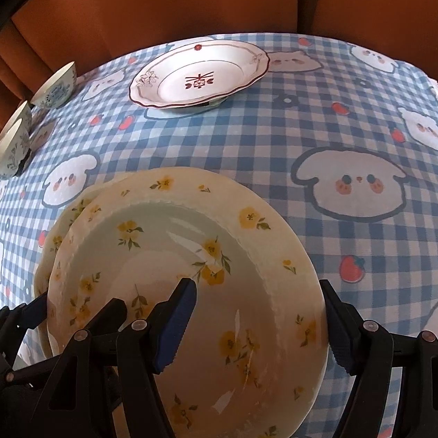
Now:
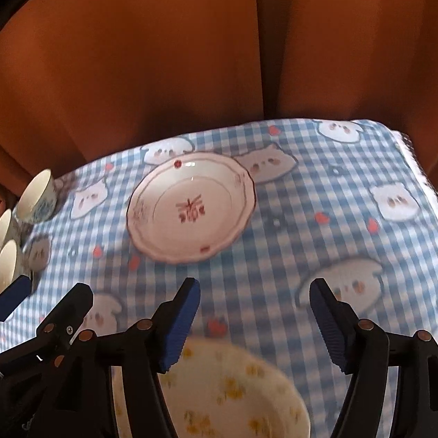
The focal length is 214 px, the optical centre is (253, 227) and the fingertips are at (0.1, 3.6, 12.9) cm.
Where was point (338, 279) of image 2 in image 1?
[350, 166]
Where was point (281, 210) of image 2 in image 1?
[296, 93]
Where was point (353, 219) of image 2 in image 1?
[375, 122]
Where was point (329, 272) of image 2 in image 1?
[339, 156]
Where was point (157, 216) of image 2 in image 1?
[163, 84]
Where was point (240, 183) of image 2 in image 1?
[255, 60]
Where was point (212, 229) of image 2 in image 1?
[215, 90]
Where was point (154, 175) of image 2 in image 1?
[171, 54]
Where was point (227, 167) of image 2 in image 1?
[246, 50]
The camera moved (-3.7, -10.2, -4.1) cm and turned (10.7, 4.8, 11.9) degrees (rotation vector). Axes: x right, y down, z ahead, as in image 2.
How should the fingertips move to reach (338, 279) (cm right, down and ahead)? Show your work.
In image 1: (350, 166)
Lens distortion: too large to triangulate
Estimated depth ~ 24.0 cm
Right of the camera ~ 10.3 cm
Down from the camera ~ 6.3 cm
From the fingertips = (right, down, depth) - fingertips = (10.3, 6.3, 24.0) - (0.1, 3.6, 12.9) = (10.2, 2.7, 11.1) cm
Would the fingertips close on that exact spot? no
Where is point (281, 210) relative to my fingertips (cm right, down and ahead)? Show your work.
In image 1: (296, 93)
Lens distortion: too large to triangulate
Estimated depth ~ 29.1 cm
Right of the camera = (x - centre x) * depth / focal length = (281 - 253) * 29.1 / 214 = 3.8 cm
Down from the camera = (y - centre y) * depth / focal length = (210 - 227) * 29.1 / 214 = -2.3 cm
From the fingertips = (right, down, depth) - fingertips = (3.8, -2.3, 29.1) - (0.1, 3.6, 12.9) = (3.7, -5.9, 16.2) cm
Would the fingertips close on that exact spot? no
